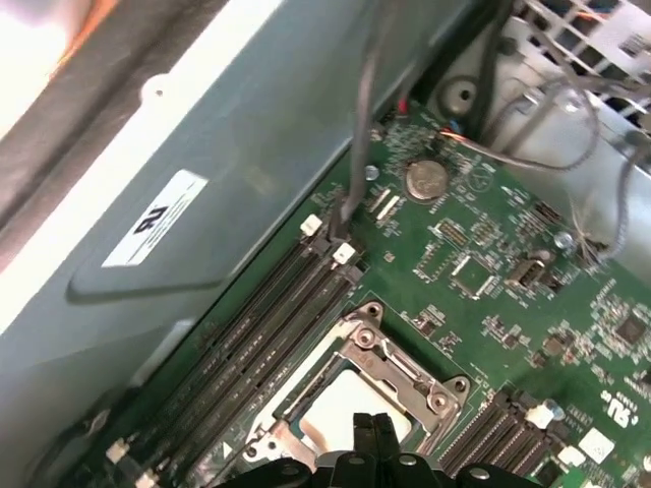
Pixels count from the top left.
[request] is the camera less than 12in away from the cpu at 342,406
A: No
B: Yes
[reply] B
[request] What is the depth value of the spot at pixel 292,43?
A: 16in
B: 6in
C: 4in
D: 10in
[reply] C
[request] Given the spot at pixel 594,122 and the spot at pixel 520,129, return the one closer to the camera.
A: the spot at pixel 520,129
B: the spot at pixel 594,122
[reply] B
